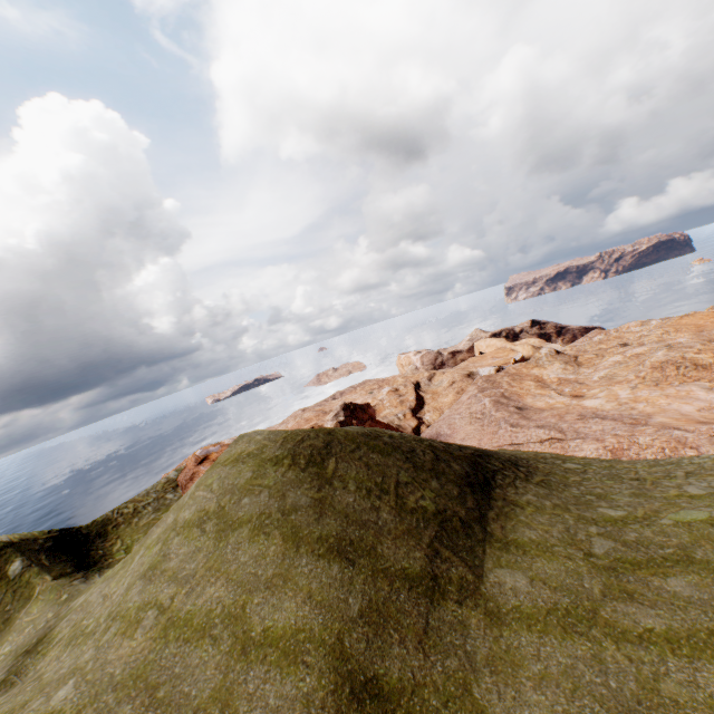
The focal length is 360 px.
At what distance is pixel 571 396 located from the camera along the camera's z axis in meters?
38.8

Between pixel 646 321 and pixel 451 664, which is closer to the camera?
pixel 451 664

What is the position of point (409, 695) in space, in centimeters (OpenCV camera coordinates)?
(122, 780, 823)

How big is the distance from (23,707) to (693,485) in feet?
86.0

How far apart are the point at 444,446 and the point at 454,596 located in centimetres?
979

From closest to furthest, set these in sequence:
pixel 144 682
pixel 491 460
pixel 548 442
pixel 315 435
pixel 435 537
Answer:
pixel 144 682, pixel 435 537, pixel 315 435, pixel 491 460, pixel 548 442

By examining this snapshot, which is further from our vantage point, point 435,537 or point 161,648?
point 435,537

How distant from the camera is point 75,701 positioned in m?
9.34

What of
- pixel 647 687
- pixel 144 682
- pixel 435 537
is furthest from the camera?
pixel 435 537

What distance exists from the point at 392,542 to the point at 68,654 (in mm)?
11980

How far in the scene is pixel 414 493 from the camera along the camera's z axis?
14.5 meters

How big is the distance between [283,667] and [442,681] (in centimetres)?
380

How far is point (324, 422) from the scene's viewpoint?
33.0 metres

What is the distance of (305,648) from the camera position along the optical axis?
902 cm

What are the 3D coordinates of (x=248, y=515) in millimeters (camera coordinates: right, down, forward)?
(-4070, 5949, 13359)

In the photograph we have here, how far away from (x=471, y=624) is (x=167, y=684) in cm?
796

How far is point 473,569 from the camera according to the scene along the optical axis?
37.6ft

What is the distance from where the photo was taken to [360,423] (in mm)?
36719

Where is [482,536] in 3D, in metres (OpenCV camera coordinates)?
(4.61, 6.57, 13.10)

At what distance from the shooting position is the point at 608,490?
1750 cm

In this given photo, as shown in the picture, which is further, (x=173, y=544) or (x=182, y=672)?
(x=173, y=544)

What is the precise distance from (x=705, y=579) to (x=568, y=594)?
12.6ft

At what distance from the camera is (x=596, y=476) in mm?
20094
